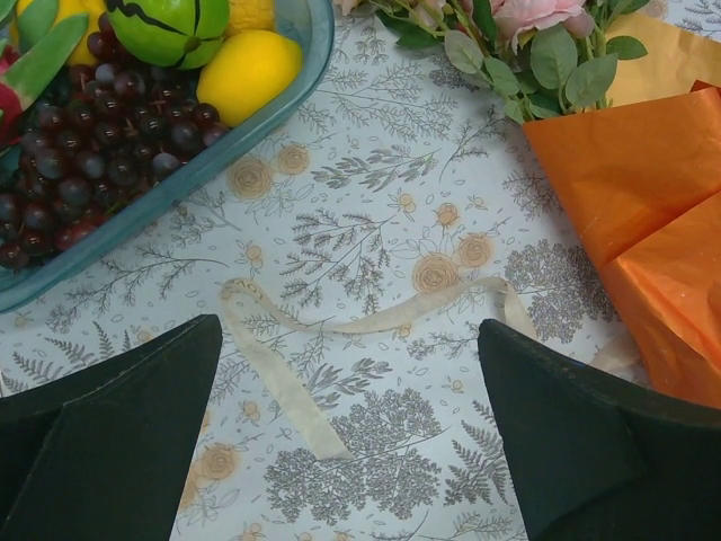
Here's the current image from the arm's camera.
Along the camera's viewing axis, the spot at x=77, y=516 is eight centimetres out.
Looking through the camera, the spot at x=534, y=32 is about thirty-four centimetres away.
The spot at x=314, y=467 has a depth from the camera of thirty-seven centimetres.
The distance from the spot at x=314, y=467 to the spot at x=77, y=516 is thirty-one centimetres.
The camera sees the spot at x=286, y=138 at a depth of thirty-nine centimetres.
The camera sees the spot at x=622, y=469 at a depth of seven centimetres.
